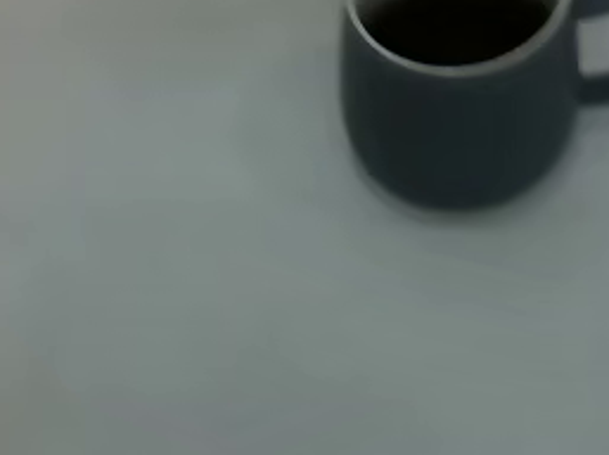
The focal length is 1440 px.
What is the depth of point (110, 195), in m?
0.59
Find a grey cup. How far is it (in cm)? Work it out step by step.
Position in the image: (453, 138)
Edges: (346, 5), (575, 115)
Size in the image = √((575 − 346)² + (115 − 5)²) = 254 px
Physical size ≈ 10.3 cm
Distance from the camera = focal length × physical size / size in the image = 1440 × 10.3 / 254 = 58.4 cm
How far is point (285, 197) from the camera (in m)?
0.59
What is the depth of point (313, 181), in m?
0.59
